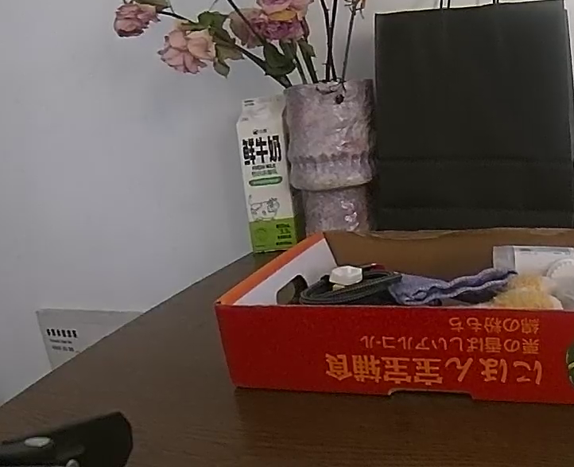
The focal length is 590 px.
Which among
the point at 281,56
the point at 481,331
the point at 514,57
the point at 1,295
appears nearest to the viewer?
the point at 481,331

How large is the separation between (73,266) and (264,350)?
3.239 feet

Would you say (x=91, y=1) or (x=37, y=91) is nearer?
(x=91, y=1)

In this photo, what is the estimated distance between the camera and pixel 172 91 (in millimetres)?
1057

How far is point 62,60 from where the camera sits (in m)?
1.184

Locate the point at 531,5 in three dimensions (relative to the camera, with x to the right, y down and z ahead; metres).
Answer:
(0.270, -0.284, 0.628)

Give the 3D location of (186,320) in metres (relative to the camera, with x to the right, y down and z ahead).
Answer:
(-0.113, 0.092, 0.648)

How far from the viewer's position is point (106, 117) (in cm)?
115.1

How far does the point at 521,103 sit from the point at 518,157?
0.218ft

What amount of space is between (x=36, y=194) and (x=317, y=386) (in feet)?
3.631

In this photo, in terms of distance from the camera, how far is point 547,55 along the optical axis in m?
0.629

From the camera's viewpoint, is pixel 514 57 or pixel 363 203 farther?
pixel 363 203

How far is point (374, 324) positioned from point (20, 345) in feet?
4.554

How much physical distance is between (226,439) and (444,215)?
1.509 ft

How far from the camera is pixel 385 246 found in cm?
61.4

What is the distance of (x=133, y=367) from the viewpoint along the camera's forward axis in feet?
1.783

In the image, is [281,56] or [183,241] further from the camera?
[183,241]

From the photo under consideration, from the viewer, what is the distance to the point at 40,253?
135.4 cm

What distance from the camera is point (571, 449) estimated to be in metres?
0.304

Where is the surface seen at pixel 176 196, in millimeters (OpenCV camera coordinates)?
(-210, -73, 1103)

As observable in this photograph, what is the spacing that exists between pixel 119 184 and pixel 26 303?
1.647 feet

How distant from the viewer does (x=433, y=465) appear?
31.7 centimetres

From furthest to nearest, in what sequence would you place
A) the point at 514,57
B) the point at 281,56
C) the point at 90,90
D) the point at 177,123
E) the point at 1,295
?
the point at 1,295
the point at 90,90
the point at 177,123
the point at 281,56
the point at 514,57
